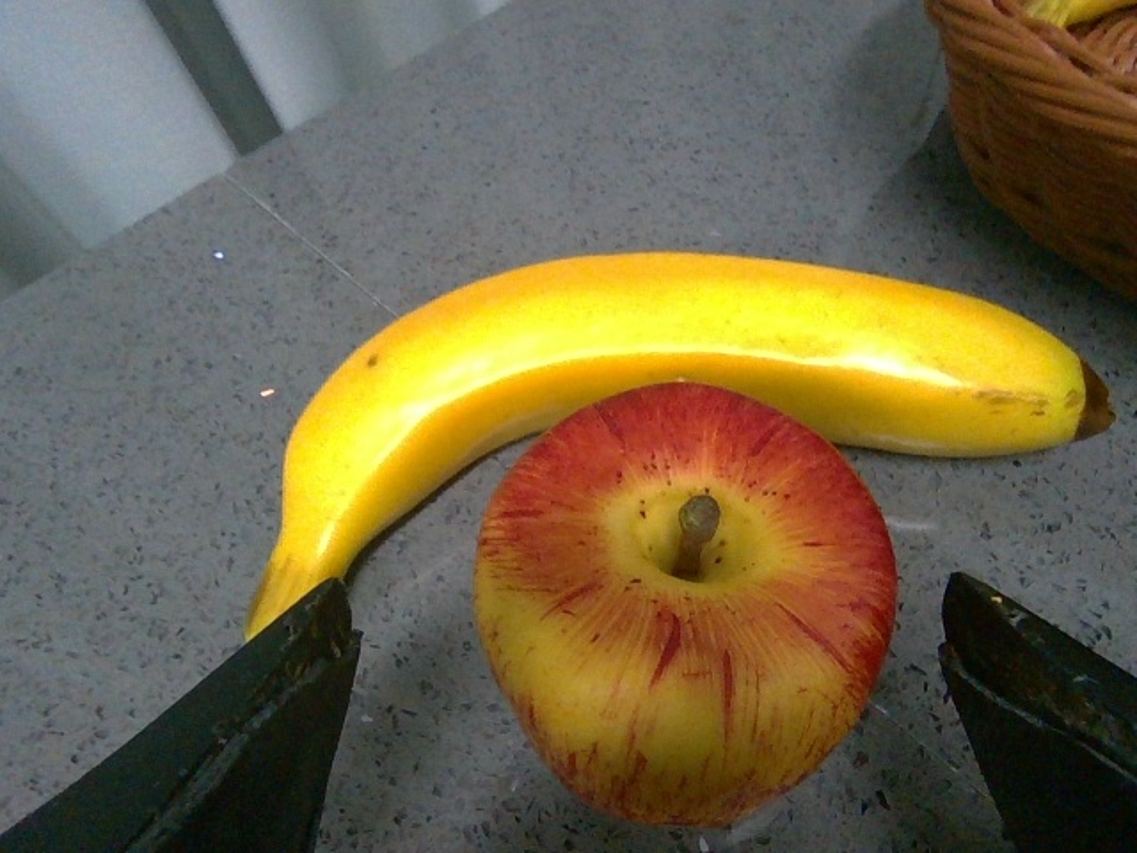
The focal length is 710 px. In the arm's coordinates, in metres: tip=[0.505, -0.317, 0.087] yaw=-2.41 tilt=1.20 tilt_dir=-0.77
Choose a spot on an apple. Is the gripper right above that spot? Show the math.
Apple: pixel (684, 573)
Where the gripper would land: (630, 586)
Error right in the image ≈ 0.008 m
Error up in the image ≈ 0.006 m
Image right, in the arm's axes = (cos(yaw), sin(yaw)) = (cos(-2.41), sin(-2.41)) = (-0.744, -0.668)
Image up, in the arm's axes = (-sin(yaw), cos(yaw)) = (0.668, -0.744)
Move = error right × image right + error up × image up = 0.008 × (-0.744, -0.668) + 0.006 × (0.668, -0.744) = (-0.002, -0.010) m
Goal = tip + move = (0.505, -0.317) + (-0.002, -0.010) = (0.503, -0.327) m
Distance to move = √((-0.002)² + (-0.010)²) = 0.010 m
Lined up (within 0.02 m)? 0.010 < 0.02, so yes
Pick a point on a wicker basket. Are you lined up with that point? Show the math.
Wicker basket: pixel (1043, 96)
Where the gripper would land: (630, 586)
Error right in the image ≈ 0.094 m
Error up in the image ≈ 0.105 m
Image right, in the arm's axes = (cos(yaw), sin(yaw)) = (cos(-2.41), sin(-2.41)) = (-0.744, -0.668)
Image up, in the arm's axes = (-sin(yaw), cos(yaw)) = (0.668, -0.744)
Move = error right × image right + error up × image up = 0.094 × (-0.744, -0.668) + 0.105 × (0.668, -0.744) = (0.000, -0.141) m
Goal = tip + move = (0.505, -0.317) + (0.000, -0.141) = (0.505, -0.458) m
Distance to move = √(0.000² + (-0.141)²) = 0.141 m
Lined up (within 0.02 m)? 0.141 ≥ 0.02, so no
